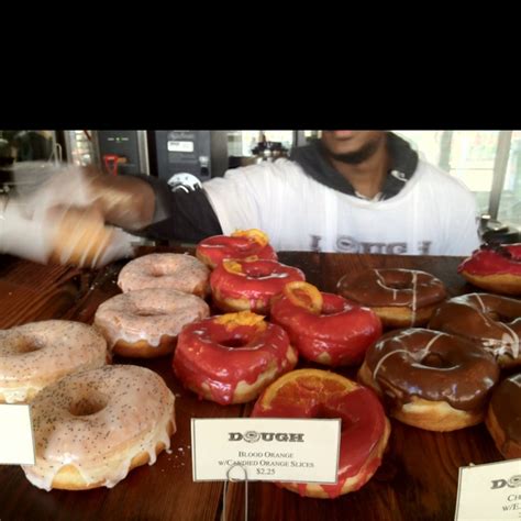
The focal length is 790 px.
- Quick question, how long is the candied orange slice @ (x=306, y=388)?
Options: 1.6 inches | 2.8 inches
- 2.8 inches
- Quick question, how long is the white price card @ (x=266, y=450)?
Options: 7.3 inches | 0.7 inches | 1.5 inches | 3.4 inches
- 3.4 inches
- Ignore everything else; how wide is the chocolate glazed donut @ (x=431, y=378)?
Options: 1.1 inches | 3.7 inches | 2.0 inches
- 3.7 inches
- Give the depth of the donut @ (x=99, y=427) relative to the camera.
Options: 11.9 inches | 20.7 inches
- 20.7 inches
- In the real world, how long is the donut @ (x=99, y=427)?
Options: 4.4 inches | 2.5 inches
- 4.4 inches
